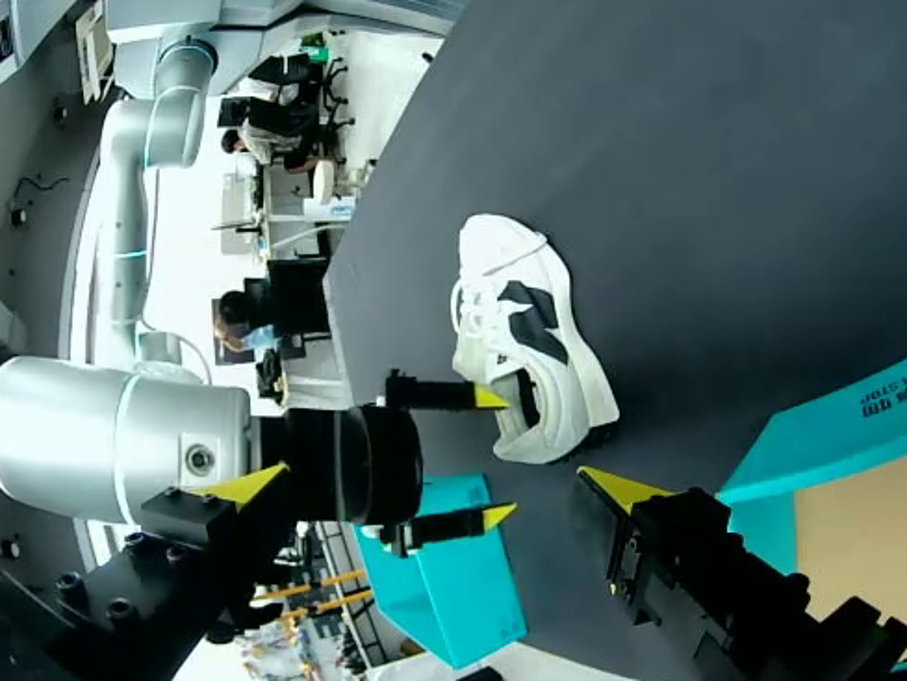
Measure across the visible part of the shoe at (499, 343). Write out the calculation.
Real size ~ 13.2 cm
Opposite edges: (454, 360), (574, 316)
Size in the image = sqrt((574 - 454)**2 + (360 - 316)**2) = 128 px
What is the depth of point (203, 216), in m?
3.296
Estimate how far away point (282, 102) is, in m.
3.228
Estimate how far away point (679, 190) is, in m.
0.269
